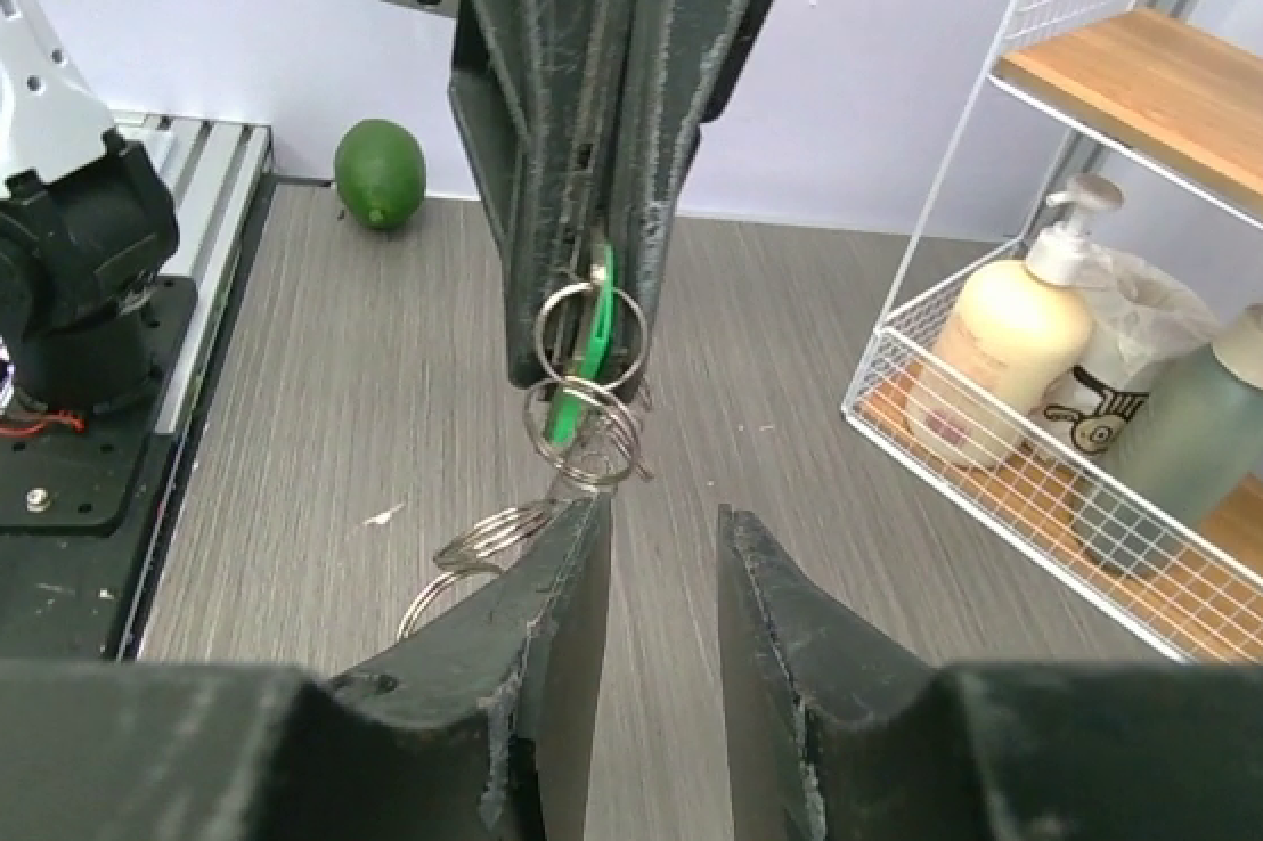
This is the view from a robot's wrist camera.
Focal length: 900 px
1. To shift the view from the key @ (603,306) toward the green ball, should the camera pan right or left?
left
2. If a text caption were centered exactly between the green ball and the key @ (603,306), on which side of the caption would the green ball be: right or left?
left
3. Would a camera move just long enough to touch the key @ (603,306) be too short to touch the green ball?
yes
